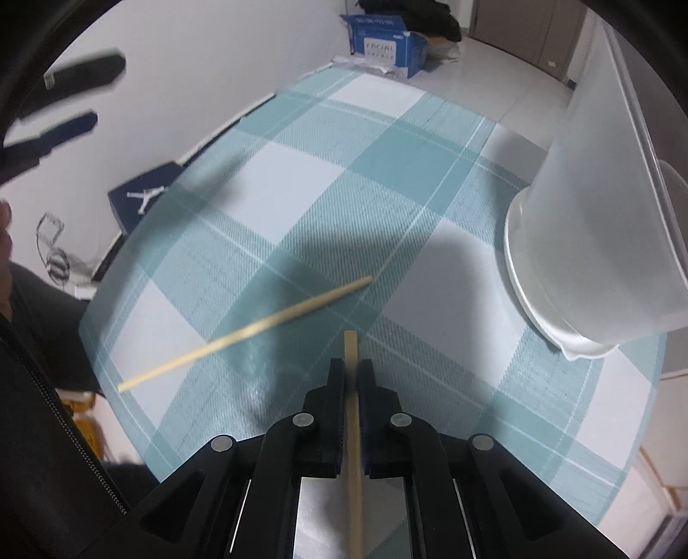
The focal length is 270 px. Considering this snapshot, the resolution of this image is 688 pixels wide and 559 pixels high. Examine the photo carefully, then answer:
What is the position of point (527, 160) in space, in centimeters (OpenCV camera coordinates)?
(13.8, -11.0, 15.4)

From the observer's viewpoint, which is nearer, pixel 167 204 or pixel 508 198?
pixel 508 198

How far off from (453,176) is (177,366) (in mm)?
208

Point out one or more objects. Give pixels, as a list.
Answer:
- white cup (593,224)

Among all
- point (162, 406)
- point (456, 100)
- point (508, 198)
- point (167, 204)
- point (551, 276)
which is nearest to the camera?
point (551, 276)

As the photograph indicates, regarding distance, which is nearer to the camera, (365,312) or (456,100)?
(365,312)

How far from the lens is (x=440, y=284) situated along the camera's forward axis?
132 mm

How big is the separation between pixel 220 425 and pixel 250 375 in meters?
0.035

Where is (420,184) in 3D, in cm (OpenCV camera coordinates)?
(4.2, -7.2, 15.2)

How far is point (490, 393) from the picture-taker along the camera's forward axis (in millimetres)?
114

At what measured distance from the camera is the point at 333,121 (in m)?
0.177

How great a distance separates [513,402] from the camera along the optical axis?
4.37 inches

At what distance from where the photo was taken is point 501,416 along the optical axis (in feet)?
0.360

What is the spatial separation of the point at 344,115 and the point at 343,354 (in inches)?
7.21

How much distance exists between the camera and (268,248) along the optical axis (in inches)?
5.71

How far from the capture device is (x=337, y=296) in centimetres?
13.4

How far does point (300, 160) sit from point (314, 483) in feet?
0.643

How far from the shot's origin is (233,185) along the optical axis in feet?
0.535
